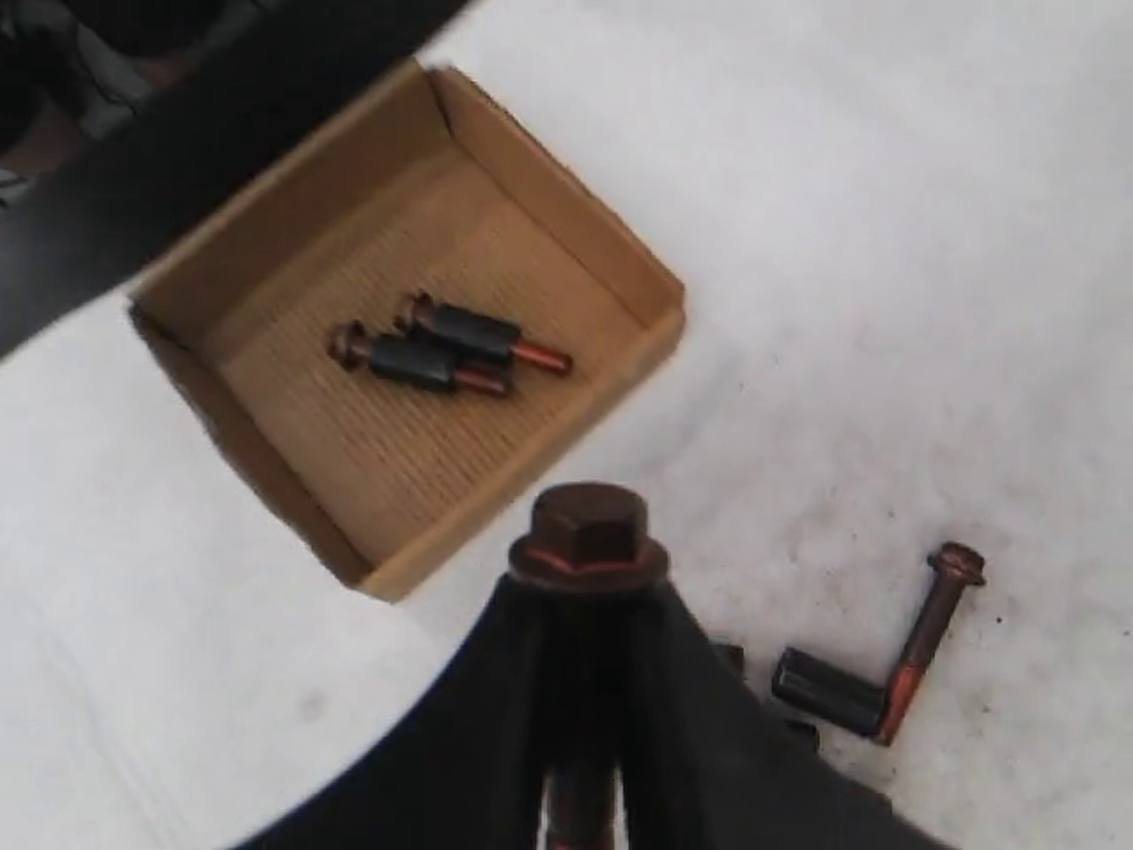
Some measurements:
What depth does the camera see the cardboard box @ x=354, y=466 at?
35.0 cm

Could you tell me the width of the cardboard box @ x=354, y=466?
16.6 cm

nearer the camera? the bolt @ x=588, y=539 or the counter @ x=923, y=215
the bolt

